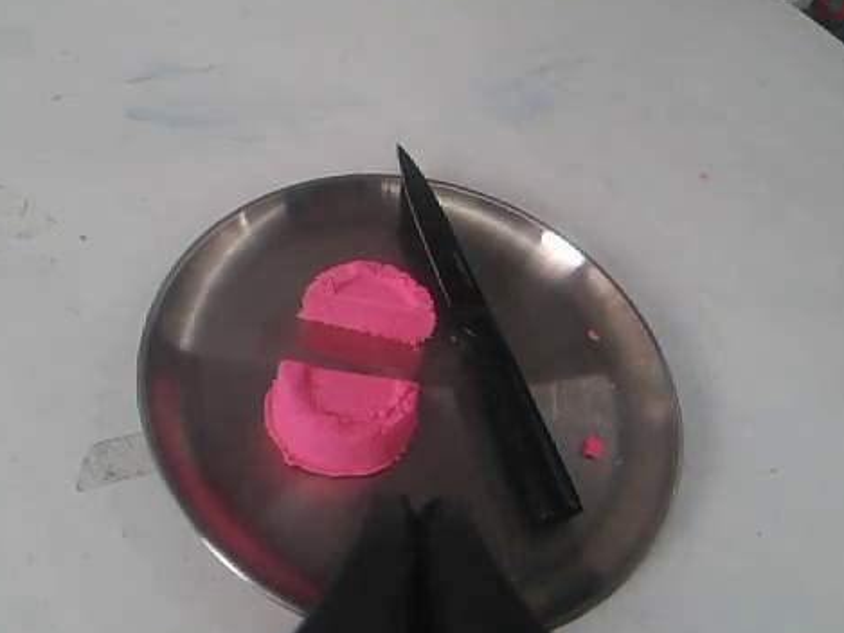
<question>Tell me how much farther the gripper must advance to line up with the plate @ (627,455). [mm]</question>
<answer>I'd say 280 mm.</answer>
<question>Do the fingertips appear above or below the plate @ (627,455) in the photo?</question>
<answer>In the photo, the fingertips are below the plate @ (627,455).</answer>
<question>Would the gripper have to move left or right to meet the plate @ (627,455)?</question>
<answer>Right for the plate @ (627,455).</answer>
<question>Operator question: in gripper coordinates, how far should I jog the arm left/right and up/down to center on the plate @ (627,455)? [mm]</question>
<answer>Move 104 mm right and 138 mm down.</answer>
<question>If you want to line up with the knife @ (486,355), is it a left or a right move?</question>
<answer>Right, judging by the image.</answer>
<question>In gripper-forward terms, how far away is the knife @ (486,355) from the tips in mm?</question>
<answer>The knife @ (486,355): 316 mm.</answer>
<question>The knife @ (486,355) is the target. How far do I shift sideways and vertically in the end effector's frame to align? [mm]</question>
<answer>Move 38 mm right and 100 mm down.</answer>
